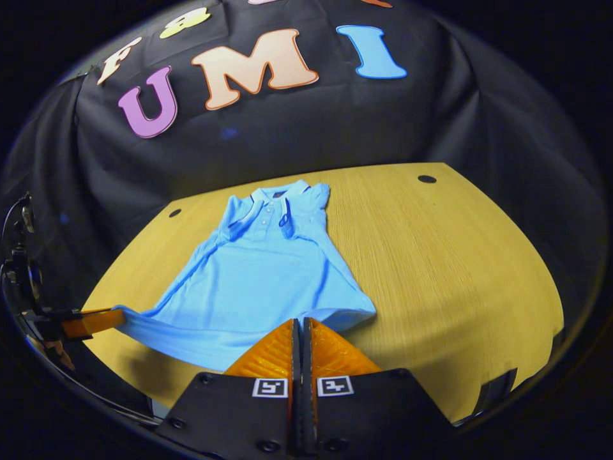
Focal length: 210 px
Question: How far away from the viewer does the surface at [324, 91] sit (centimetres)? Just the number.
Answer: 46.8

Question: From this vantage point, how far off is the surface at [346, 303] (centimetres)? Just the number.
Answer: 26.7

Question: The surface at [211, 228] vs the surface at [407, 236]: is the first one nearer the camera? Return a boolean.
Answer: false

Question: Which one is closer up, the surface at [359, 248] or the surface at [460, 161]?
Answer: surface at [359, 248]

Question: Depth reading at the surface at [230, 248] (centimetres)? Just the number.
Answer: 41.4

